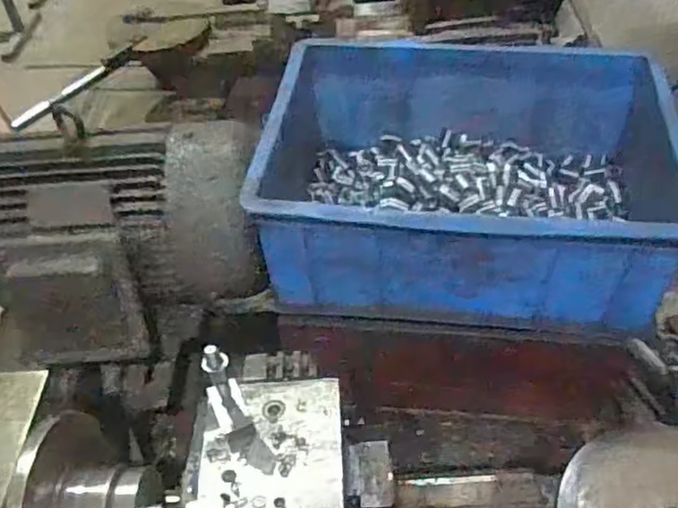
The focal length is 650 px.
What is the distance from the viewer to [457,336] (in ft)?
2.209

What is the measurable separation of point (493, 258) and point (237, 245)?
10.25 inches

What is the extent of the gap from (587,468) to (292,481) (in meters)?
0.257

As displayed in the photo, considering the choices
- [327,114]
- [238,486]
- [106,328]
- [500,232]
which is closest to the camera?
[238,486]

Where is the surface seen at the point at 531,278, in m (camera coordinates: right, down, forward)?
(0.183, 0.025, 0.607)

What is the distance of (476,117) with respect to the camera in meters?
0.841

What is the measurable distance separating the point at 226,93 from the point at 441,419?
868mm

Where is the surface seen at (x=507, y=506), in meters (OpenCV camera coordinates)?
(0.151, 0.227, 0.546)

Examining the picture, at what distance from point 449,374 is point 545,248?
0.635 feet

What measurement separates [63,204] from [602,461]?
56.4 centimetres

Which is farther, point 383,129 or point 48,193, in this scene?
point 383,129

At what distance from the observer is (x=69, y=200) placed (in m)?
0.661

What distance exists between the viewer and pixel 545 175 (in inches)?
30.16

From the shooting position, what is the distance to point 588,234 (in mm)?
559

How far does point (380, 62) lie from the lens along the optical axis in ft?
2.711

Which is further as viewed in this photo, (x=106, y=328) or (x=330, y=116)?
(x=330, y=116)

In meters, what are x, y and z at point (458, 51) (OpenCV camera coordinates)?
(0.147, -0.243, 0.823)

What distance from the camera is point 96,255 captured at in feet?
2.048

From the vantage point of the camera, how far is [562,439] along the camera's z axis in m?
0.700

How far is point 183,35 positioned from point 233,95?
5.34 inches

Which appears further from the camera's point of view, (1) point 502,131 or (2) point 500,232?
(1) point 502,131

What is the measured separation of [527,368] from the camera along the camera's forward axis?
689mm

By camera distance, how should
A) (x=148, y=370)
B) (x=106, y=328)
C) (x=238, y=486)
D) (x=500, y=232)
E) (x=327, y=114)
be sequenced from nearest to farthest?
(x=238, y=486) → (x=500, y=232) → (x=106, y=328) → (x=148, y=370) → (x=327, y=114)
